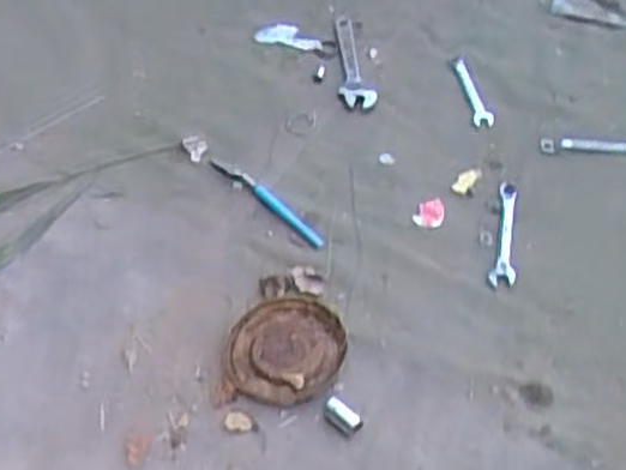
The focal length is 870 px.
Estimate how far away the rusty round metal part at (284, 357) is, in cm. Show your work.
Endpoints: (224, 355), (345, 355)
Physical span ~ 12.6 cm
Span in the image = 345 - 224 = 121 px
Depth = focal length * physical span / span in the image = 870 * 12.6 / 121 = 90.6 cm
